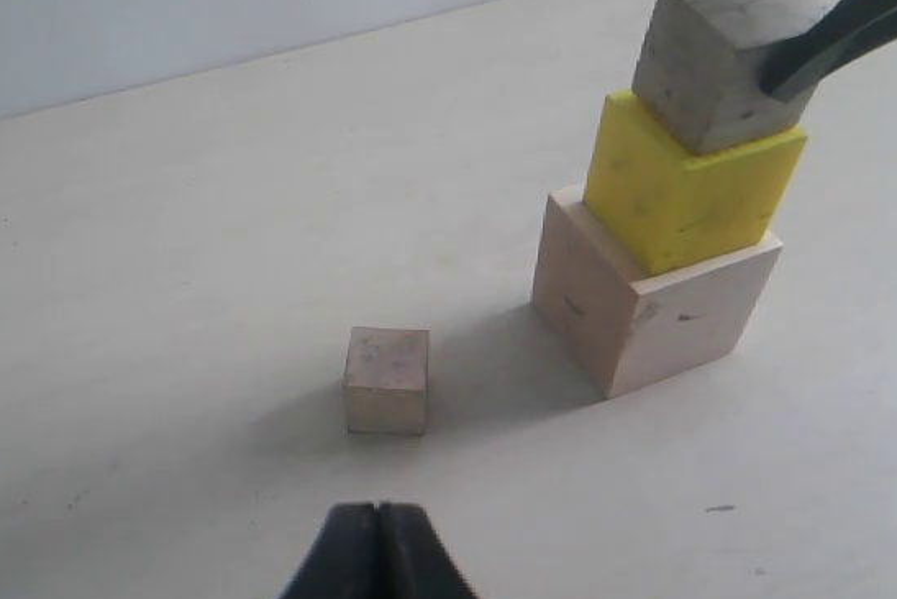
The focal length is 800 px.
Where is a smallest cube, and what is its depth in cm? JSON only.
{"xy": [387, 360], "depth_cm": 39.5}
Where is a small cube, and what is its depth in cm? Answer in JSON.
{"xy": [635, 329], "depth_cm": 38.2}
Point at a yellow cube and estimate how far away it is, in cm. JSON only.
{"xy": [682, 209], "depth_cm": 34.1}
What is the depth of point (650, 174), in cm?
34.5
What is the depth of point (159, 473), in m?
0.40
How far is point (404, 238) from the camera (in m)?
0.51
